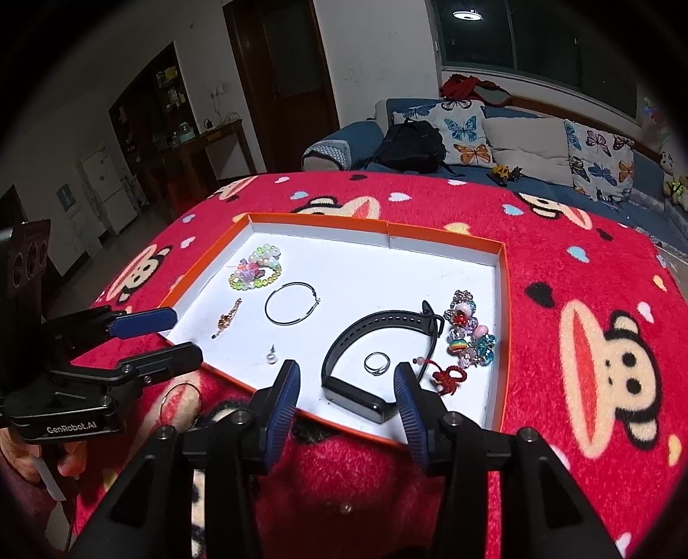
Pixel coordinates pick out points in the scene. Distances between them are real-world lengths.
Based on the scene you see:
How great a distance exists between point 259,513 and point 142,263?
1.503 feet

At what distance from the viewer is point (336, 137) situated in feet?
4.131

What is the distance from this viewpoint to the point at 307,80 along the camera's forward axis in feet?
5.288

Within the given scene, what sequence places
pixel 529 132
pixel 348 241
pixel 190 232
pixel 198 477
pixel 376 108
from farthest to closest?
pixel 376 108
pixel 529 132
pixel 190 232
pixel 348 241
pixel 198 477

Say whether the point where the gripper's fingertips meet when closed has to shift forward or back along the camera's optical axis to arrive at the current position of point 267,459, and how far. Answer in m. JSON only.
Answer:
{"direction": "back", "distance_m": 0.064}

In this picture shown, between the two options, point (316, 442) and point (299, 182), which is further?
point (299, 182)

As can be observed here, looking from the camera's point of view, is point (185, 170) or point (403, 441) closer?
point (403, 441)

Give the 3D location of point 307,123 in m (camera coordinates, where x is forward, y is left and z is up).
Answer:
(1.926, 0.328, 1.512)

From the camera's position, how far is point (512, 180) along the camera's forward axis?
42.53 inches

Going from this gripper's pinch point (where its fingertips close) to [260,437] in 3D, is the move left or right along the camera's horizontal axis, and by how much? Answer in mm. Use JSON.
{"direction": "left", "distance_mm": 27}

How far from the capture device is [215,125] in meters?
2.064

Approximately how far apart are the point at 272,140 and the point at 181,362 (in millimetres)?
2574

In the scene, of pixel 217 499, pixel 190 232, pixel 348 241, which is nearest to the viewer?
pixel 217 499

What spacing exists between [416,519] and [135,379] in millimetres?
171

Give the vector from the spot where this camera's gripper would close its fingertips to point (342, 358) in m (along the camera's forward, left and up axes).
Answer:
(0.061, 0.003, -0.008)

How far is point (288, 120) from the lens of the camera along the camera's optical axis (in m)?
1.953

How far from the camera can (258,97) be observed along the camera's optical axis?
1.778m

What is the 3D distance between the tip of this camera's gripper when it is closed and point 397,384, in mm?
27

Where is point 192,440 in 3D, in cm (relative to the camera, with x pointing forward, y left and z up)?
(6.7, 5.0, -4.7)

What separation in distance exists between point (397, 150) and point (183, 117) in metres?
2.639

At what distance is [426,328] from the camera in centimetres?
19.0

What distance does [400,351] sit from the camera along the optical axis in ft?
0.615

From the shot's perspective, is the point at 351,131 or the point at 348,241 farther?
the point at 351,131

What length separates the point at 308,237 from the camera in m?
0.301

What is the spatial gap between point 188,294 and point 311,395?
0.595 ft

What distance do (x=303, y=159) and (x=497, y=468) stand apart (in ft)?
4.583

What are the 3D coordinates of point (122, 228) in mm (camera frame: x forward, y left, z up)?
(2938, 3483, 1080)
